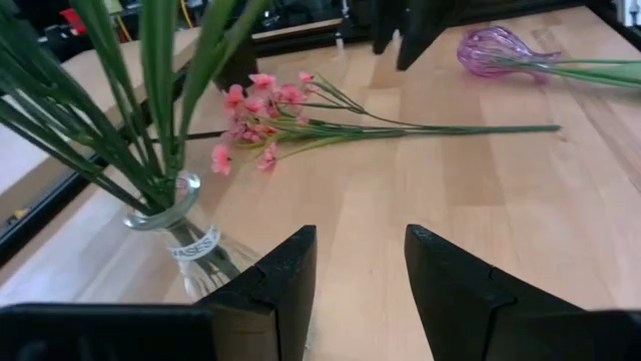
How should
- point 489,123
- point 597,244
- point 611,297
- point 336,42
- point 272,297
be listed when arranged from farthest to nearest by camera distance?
1. point 336,42
2. point 489,123
3. point 597,244
4. point 611,297
5. point 272,297

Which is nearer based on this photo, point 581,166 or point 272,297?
point 272,297

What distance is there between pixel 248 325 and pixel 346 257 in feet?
0.753

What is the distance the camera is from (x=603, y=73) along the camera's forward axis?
345 mm

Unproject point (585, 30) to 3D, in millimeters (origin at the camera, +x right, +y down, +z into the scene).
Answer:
(377, -221, 462)

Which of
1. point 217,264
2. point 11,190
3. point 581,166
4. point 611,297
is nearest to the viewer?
point 217,264

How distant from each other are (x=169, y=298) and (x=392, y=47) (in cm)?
51.9

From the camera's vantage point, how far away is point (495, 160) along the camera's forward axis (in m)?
0.312

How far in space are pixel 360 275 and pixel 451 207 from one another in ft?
0.334

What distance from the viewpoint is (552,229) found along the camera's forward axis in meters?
0.245

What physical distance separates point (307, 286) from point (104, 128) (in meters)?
0.093

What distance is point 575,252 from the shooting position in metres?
0.227

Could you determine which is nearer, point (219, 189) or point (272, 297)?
point (272, 297)

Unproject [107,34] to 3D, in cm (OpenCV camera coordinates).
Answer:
(-6.6, -4.5, 9.7)

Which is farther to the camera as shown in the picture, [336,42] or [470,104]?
[336,42]

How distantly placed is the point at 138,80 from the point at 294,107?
8.03 inches

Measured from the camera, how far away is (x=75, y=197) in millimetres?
443

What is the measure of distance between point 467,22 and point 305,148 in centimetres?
40.7

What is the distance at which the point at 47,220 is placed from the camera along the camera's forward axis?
0.415 metres

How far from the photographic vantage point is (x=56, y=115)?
0.103m

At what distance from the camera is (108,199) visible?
0.422 m

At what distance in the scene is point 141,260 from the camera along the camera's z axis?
0.323 m

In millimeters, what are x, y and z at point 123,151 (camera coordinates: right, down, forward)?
(-75, -12, 121)
